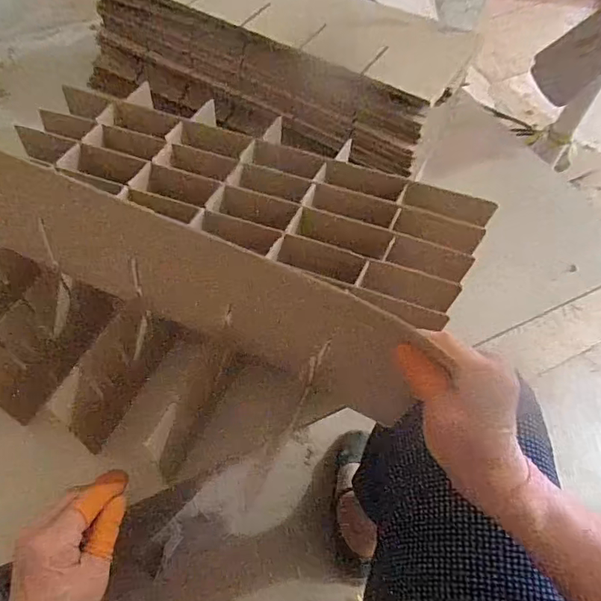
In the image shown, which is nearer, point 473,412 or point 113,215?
point 473,412

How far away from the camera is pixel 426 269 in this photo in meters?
0.42

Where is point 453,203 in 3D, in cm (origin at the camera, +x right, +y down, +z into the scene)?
(13.9, -8.8, 46.4)

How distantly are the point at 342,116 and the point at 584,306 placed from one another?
71.6cm

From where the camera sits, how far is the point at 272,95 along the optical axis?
574mm

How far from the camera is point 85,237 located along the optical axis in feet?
1.34

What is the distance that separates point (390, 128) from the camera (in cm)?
53.7

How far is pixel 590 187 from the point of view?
125.0 cm

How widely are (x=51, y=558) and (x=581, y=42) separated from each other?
0.83 meters

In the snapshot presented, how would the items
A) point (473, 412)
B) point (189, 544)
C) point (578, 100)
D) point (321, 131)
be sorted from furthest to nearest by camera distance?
point (578, 100)
point (189, 544)
point (321, 131)
point (473, 412)

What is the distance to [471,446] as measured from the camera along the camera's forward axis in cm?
30.1

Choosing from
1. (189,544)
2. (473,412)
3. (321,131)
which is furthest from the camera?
(189,544)

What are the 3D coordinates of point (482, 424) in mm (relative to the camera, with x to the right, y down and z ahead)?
(112, 78, 297)

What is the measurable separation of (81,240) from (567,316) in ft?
3.06

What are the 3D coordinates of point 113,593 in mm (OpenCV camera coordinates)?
(-284, 444, 646)

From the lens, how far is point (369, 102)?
1.752 feet

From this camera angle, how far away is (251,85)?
0.58 metres

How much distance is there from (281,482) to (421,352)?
0.56 m

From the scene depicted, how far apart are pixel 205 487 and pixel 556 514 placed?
601 millimetres

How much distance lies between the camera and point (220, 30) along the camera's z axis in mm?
568

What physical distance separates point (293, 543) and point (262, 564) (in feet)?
0.19

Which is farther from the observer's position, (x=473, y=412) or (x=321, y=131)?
(x=321, y=131)

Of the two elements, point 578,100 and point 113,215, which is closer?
point 113,215
